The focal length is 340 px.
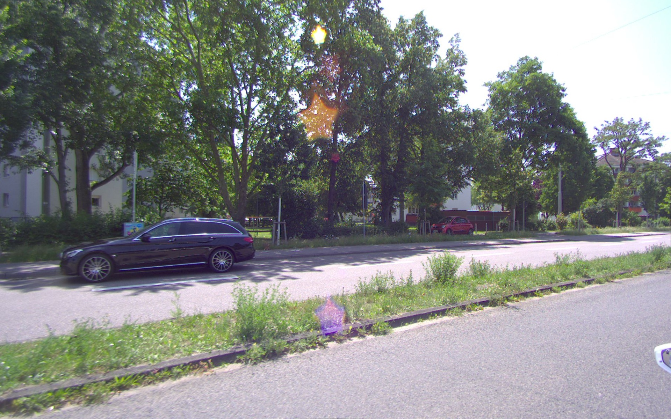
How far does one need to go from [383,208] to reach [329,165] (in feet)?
18.8

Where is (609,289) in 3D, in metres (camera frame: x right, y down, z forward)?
(5.35, 1.47, 6.77)

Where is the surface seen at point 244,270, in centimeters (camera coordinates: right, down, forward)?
(-250, 150, 922)

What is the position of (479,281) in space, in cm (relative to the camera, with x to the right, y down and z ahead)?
(285, 134, 691)

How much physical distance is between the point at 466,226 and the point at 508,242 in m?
8.66

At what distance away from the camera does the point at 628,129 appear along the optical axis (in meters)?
47.3

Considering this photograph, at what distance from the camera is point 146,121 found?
19767 mm

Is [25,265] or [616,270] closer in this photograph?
[616,270]

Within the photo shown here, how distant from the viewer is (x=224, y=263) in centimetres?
1075

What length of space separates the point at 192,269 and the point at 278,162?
787cm

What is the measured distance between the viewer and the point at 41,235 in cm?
1455

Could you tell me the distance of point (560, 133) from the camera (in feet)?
95.9

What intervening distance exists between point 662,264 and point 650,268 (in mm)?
1140

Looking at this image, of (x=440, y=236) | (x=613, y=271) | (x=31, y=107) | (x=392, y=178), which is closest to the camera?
(x=613, y=271)

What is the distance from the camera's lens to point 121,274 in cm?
881

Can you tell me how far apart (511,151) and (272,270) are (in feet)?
80.9

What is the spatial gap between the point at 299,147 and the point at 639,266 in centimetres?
1337

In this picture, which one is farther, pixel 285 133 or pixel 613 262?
pixel 285 133

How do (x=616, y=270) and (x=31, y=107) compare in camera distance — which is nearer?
(x=616, y=270)

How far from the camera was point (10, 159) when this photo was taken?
50.7 feet

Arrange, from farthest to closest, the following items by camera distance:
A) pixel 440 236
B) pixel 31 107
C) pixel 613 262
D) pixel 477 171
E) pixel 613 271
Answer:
pixel 477 171, pixel 440 236, pixel 31 107, pixel 613 262, pixel 613 271

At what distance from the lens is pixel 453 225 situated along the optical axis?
2661 cm

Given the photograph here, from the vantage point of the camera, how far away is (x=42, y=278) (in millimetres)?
8297
